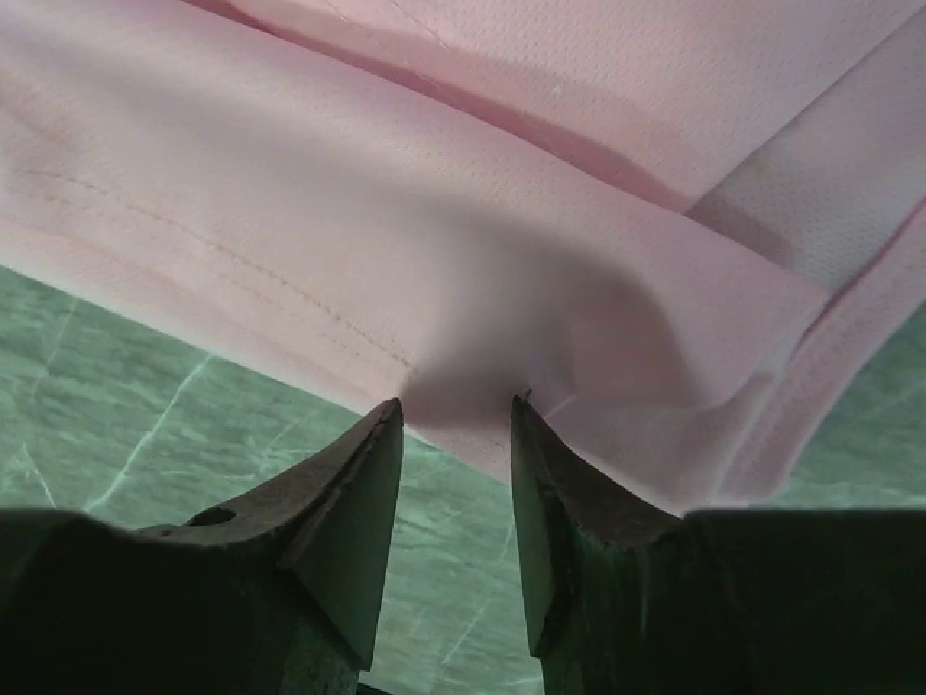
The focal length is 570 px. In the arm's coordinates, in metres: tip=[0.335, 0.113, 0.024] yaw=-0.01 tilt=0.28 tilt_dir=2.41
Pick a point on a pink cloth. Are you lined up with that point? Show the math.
Pink cloth: pixel (641, 213)
Spot straight below the gripper: (457, 404)
Offset right in the picture ≈ 0.037 m
Offset up in the picture ≈ 0.060 m
Picture right, in the arm's axes = (cos(yaw), sin(yaw)) = (cos(-0.01), sin(-0.01)) = (1.000, -0.010)
Picture up, in the arm's axes = (-sin(yaw), cos(yaw)) = (0.010, 1.000)
Move = offset right × picture right + offset up × picture up = 0.037 × (1.000, -0.010) + 0.060 × (0.010, 1.000) = (0.038, 0.060) m
New position = tip + move = (0.335, 0.113) + (0.038, 0.060) = (0.373, 0.173) m
Length of the move = √(0.038² + 0.060²) = 0.071 m
Lined up (within 0.02 m)? 0.071 ≥ 0.02, so no
